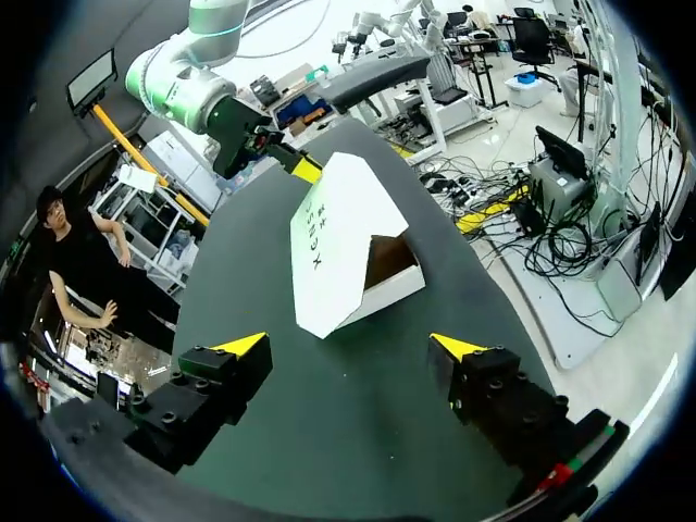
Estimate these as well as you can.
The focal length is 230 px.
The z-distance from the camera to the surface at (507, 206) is 96.9 centimeters.
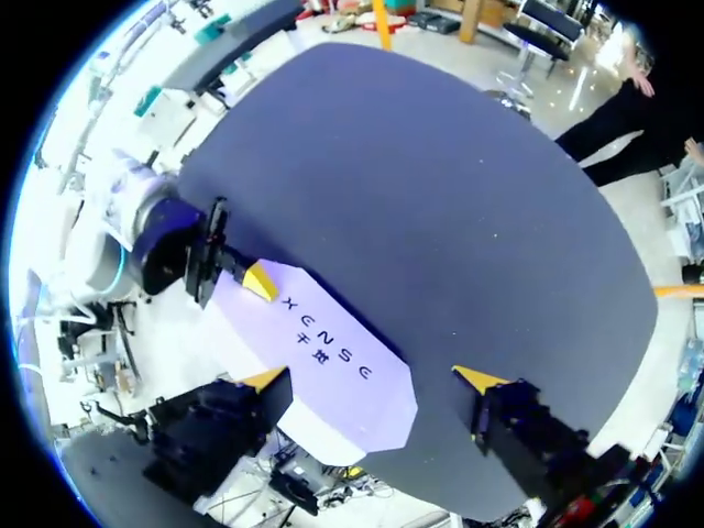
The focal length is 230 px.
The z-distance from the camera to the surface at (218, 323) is 17.9 centimeters.
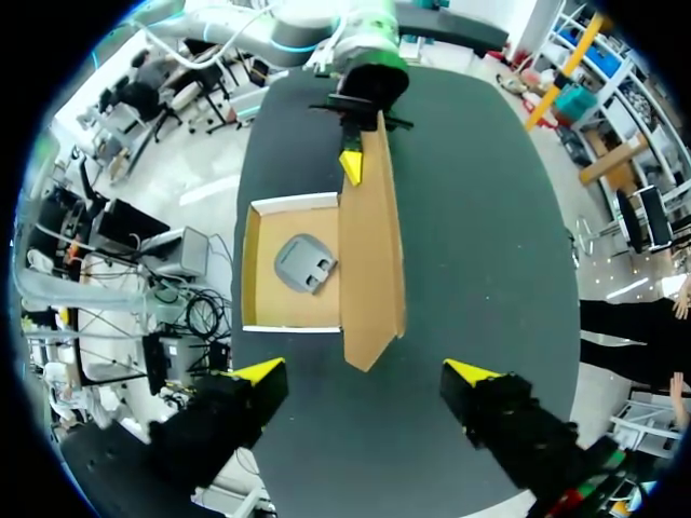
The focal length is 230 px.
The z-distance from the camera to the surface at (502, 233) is 34.9 centimeters.
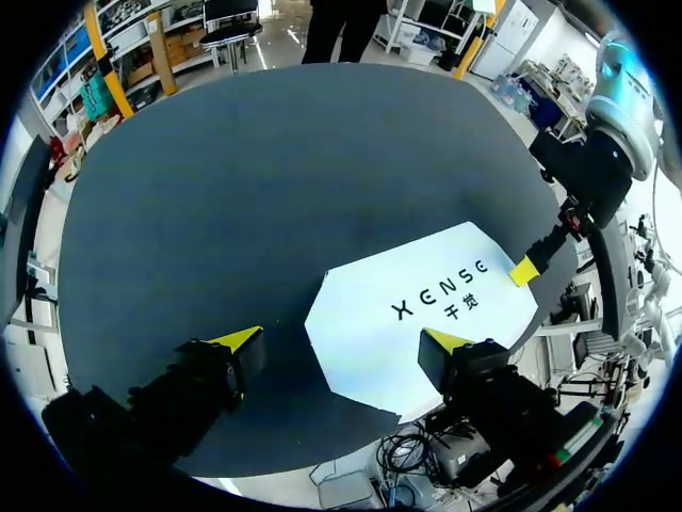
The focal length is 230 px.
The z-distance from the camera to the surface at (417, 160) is 32.2 centimeters.
